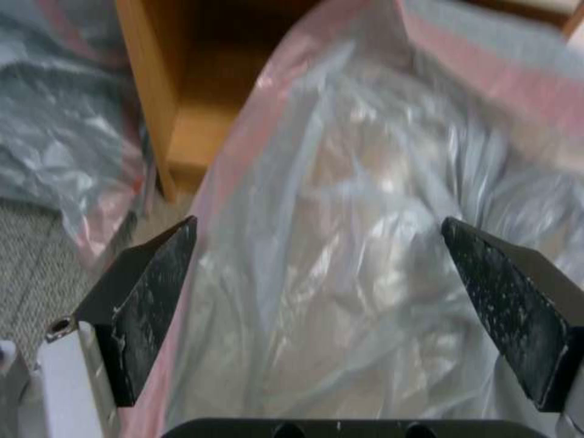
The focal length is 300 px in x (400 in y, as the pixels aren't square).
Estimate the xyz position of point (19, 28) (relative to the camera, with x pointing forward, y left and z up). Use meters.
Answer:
(0.279, 0.257, 0.137)

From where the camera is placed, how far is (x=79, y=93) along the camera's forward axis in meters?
0.32

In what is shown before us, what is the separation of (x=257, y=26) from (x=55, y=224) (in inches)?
14.39

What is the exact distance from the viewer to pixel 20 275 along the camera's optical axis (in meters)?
0.33

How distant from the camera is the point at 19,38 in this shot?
280mm

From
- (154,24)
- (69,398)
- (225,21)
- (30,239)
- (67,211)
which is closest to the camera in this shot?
(69,398)

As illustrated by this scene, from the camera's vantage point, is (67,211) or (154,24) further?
(154,24)

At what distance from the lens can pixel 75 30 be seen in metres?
0.29

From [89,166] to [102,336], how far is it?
0.775ft

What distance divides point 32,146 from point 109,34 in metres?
0.12

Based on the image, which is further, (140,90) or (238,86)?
(238,86)

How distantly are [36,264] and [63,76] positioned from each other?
0.16m

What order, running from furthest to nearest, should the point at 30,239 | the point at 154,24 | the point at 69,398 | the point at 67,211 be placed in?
1. the point at 30,239
2. the point at 154,24
3. the point at 67,211
4. the point at 69,398

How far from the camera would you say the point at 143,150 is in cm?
37.0

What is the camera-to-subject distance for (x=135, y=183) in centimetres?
29.2

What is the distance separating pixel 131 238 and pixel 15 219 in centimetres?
13.8

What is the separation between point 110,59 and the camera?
0.32 metres

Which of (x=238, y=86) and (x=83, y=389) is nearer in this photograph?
(x=83, y=389)

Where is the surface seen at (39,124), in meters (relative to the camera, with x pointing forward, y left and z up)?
(0.276, 0.236, 0.068)

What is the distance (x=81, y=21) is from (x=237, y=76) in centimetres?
19.4

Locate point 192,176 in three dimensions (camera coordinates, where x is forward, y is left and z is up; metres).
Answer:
(0.384, 0.128, 0.043)

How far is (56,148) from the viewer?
260 millimetres

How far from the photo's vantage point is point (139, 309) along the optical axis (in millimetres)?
84
